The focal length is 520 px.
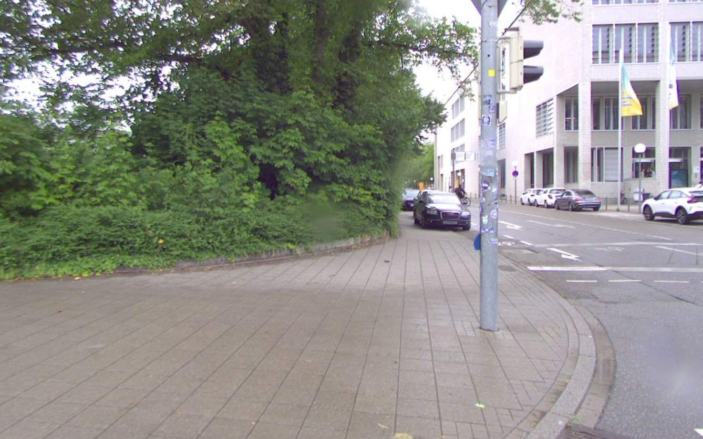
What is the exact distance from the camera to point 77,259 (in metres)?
8.07

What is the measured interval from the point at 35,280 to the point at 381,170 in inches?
377

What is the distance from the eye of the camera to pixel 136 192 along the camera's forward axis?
31.9ft

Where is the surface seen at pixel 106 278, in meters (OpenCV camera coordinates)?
(-3.79, 0.87, 7.95)

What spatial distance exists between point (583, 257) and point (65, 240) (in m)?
10.4

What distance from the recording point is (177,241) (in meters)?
8.96

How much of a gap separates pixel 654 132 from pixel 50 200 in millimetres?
46959

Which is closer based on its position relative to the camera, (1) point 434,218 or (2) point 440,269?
(2) point 440,269

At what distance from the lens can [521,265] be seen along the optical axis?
11096mm

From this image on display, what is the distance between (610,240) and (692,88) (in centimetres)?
3625

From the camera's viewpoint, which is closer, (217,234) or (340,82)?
(217,234)

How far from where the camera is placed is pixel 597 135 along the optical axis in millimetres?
44118

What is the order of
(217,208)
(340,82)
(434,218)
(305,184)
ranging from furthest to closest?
(434,218)
(340,82)
(305,184)
(217,208)

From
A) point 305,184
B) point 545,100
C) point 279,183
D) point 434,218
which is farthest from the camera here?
point 545,100

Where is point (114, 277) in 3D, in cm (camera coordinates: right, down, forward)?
(-365, 86, 793)

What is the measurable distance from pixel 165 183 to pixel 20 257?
3.95m

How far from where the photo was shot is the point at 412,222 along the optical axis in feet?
76.7

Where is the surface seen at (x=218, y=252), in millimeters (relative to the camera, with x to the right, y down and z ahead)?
(-2425, 581, 9442)

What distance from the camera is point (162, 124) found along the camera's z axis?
12.0m

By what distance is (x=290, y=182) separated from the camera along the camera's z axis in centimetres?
1142

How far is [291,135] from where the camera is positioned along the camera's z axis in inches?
441

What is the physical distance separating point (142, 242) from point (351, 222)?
5.46m

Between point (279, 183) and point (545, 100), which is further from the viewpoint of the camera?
point (545, 100)
